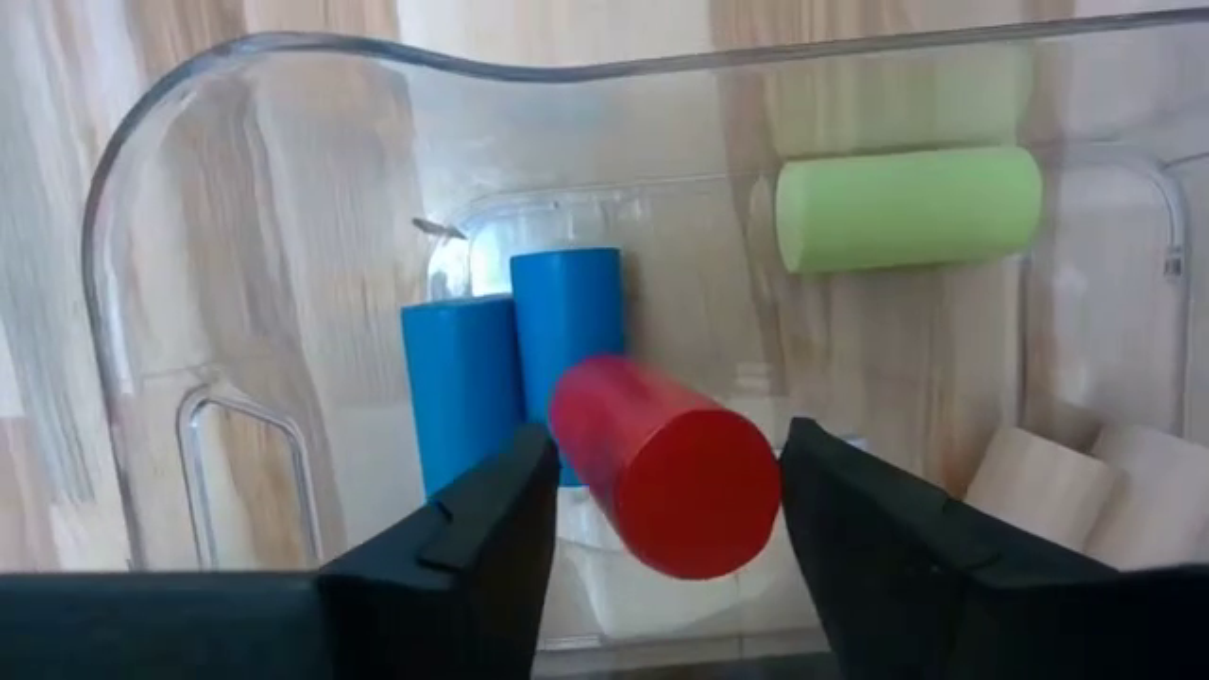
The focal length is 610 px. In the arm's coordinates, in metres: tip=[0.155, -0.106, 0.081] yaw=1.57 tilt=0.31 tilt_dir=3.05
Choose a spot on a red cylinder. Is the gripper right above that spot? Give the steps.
Red cylinder: at (673, 463)
Where the gripper would land: (667, 452)
Offset right in the image ~ -0.001 m
Offset up in the image ~ 0.001 m
Image right, in the arm's axes = (cos(yaw), sin(yaw)) = (cos(1.57), sin(1.57)) = (0.001, 1.000)
Image up, in the arm's axes = (-sin(yaw), cos(yaw)) = (-1.000, 0.001)
Move = offset right * image right + offset up * image up = -0.001 * (0.001, 1.000) + 0.001 * (-1.000, 0.001) = (-0.001, -0.001) m
Target = tip + move = (0.155, -0.106) + (-0.001, -0.001) = (0.154, -0.107) m
Length of the move = sqrt((-0.001)**2 + (-0.001)**2) = 0.001 m
Lined up (within 0.02 m)? 0.001 < 0.02, so yes
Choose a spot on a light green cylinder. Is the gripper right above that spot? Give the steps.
Light green cylinder: at (907, 208)
Where the gripper would land: (667, 452)
Offset right in the image ~ 0.065 m
Offset up in the image ~ 0.051 m
Image right, in the arm's axes = (cos(yaw), sin(yaw)) = (cos(1.57), sin(1.57)) = (0.001, 1.000)
Image up, in the arm's axes = (-sin(yaw), cos(yaw)) = (-1.000, 0.001)
Move = offset right * image right + offset up * image up = 0.065 * (0.001, 1.000) + 0.051 * (-1.000, 0.001) = (-0.051, 0.065) m
Target = tip + move = (0.155, -0.106) + (-0.051, 0.065) = (0.104, -0.041) m
Length of the move = sqrt((-0.051)**2 + 0.065**2) = 0.083 m
Lined up (within 0.02 m)? 0.083 >= 0.02, so no
